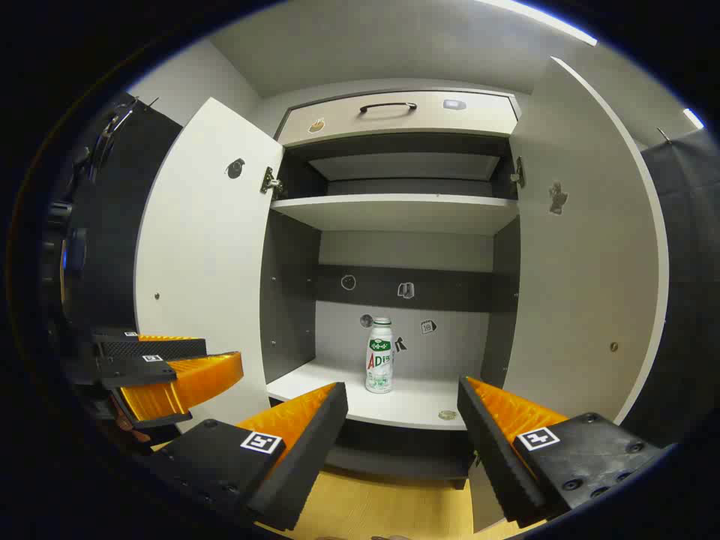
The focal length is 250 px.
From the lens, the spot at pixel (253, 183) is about 38.2 cm away.
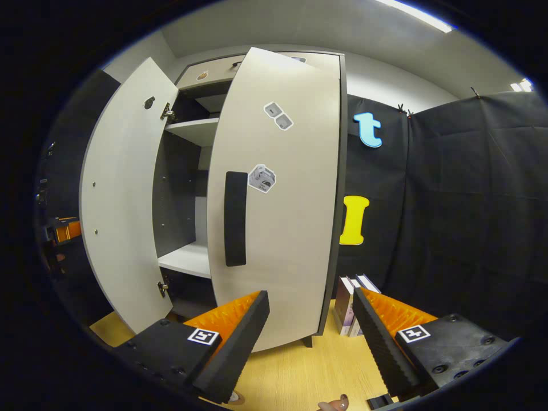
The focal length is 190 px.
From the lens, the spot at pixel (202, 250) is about 57.7 cm away.
